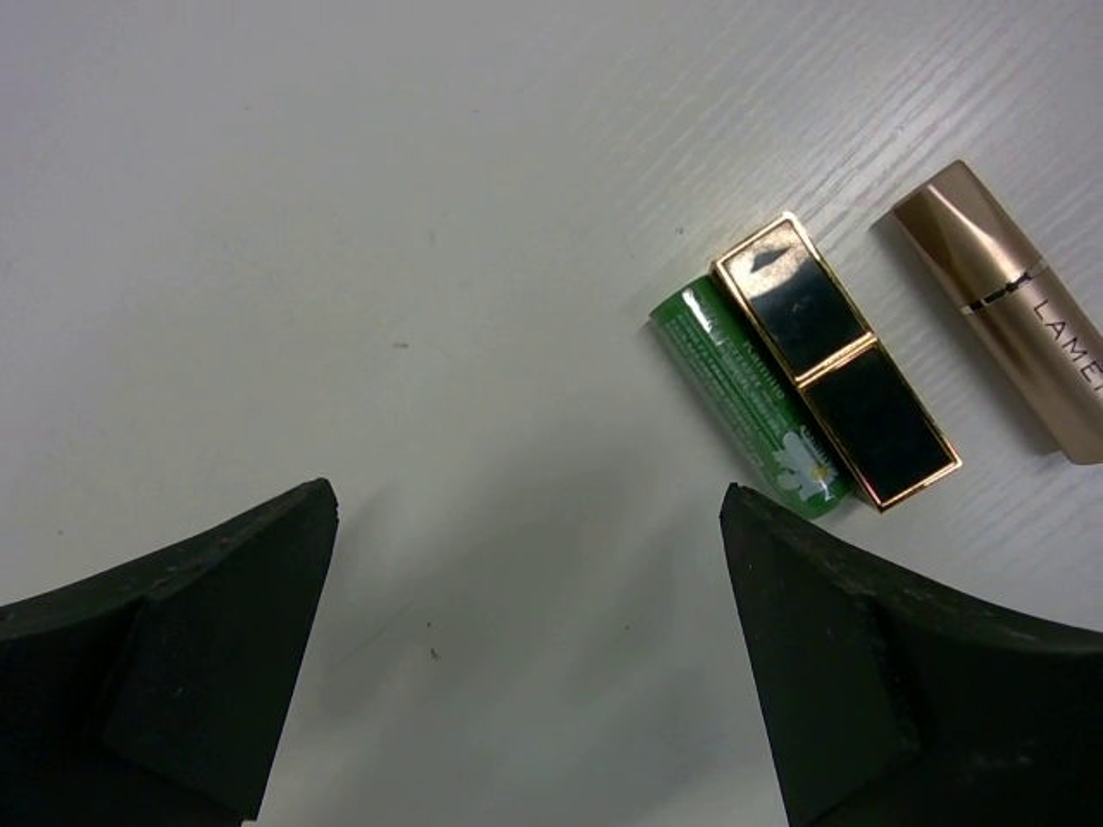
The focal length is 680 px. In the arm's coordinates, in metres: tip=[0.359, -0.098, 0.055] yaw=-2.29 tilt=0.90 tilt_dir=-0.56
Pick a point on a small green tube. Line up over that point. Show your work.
Small green tube: pixel (714, 345)
Where the gripper would land: (567, 479)
Offset right in the picture ≈ 0.041 m
Offset up in the picture ≈ 0.036 m
Picture right, in the arm's axes = (cos(yaw), sin(yaw)) = (cos(-2.29), sin(-2.29)) = (-0.659, -0.752)
Picture up, in the arm's axes = (-sin(yaw), cos(yaw)) = (0.752, -0.659)
Move = offset right · picture right + offset up · picture up = 0.041 · (-0.659, -0.752) + 0.036 · (0.752, -0.659) = (0.000, -0.055) m
New position = tip + move = (0.359, -0.098) + (0.000, -0.055) = (0.359, -0.153) m
Length of the move = √(0.000² + (-0.055)²) = 0.055 m
Lined up before the move (within 0.02 m)? 0.055 ≥ 0.02, so no
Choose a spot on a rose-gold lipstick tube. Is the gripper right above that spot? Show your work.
Rose-gold lipstick tube: pixel (990, 267)
Where the gripper would land: (567, 479)
Offset right in the picture ≈ 0.107 m
Offset up in the picture ≈ 0.054 m
Picture right, in the arm's axes = (cos(yaw), sin(yaw)) = (cos(-2.29), sin(-2.29)) = (-0.659, -0.752)
Picture up, in the arm's axes = (-sin(yaw), cos(yaw)) = (0.752, -0.659)
Move = offset right · picture right + offset up · picture up = 0.107 · (-0.659, -0.752) + 0.054 · (0.752, -0.659) = (-0.030, -0.116) m
New position = tip + move = (0.359, -0.098) + (-0.030, -0.116) = (0.329, -0.214) m
Length of the move = √((-0.030)² + (-0.116)²) = 0.120 m
Lined up (within 0.02 m)? 0.120 ≥ 0.02, so no
